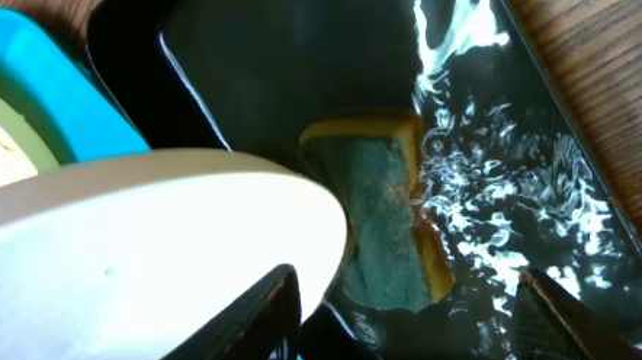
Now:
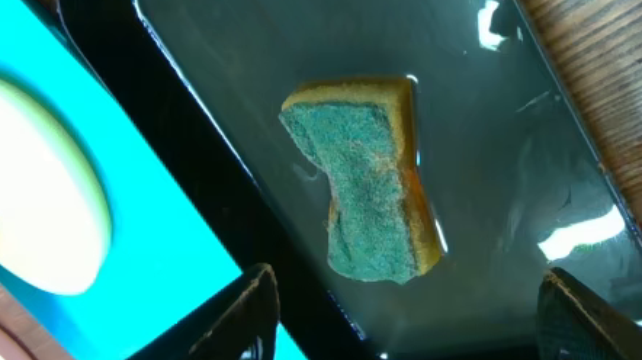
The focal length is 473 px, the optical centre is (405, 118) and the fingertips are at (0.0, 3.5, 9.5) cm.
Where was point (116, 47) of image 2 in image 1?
[140, 79]
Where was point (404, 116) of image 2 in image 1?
[417, 149]
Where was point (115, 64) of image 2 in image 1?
[138, 96]
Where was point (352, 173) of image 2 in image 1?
[367, 204]
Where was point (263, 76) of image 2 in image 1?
[282, 110]
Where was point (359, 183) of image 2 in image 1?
[374, 213]
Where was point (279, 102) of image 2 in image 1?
[296, 135]
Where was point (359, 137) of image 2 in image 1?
[374, 169]
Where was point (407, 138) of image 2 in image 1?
[420, 169]
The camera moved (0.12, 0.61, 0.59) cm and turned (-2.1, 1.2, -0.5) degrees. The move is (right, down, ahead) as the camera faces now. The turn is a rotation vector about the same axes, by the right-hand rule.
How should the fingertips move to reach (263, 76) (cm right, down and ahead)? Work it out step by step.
Same point in image 1: (282, 110)
Lens distortion: small, but the point shifts too little to triangulate reliably
Estimated depth: about 23.2 cm
Right of the camera = (x - centre x) * depth / focal length = (263 - 405) * 23.2 / 473 = -7.0 cm
Down from the camera = (y - centre y) * depth / focal length = (76 - 118) * 23.2 / 473 = -2.1 cm
Offset = (right, down, depth) - fingertips = (-7.0, -2.1, 23.2) - (0.0, 3.5, 9.5) = (-7.0, -5.6, 13.7) cm
Would closing now pinch that exact spot? no
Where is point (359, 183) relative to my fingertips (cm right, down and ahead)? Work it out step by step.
Same point in image 1: (374, 213)
Lens distortion: small
Without the rotation = (374, 213) rotated by (2.1, -1.2, 0.5) degrees = (364, 195)
Disparity in y = 195 - 183 = 12 px
Pixels from centre = 195 - 118 = 77 px
Depth = (focal length * move down - pixels from centre * move ahead) / disparity = (473 * 0.61 - 77 * 0.59) / 12 = (288.53 - 45.43) / 12 = 243.1 / 12 = 20.3 cm
Right of the camera = (x - centre x) * depth / focal length = (359 - 405) * 20.3 / 473 = -2.0 cm
Down from the camera = (y - centre y) * depth / focal length = (183 - 118) * 20.3 / 473 = 2.8 cm
Offset = (right, down, depth) - fingertips = (-2.0, 2.8, 20.3) - (0.0, 3.5, 9.5) = (-2.0, -0.7, 10.8) cm
Would closing now pinch that exact spot? no
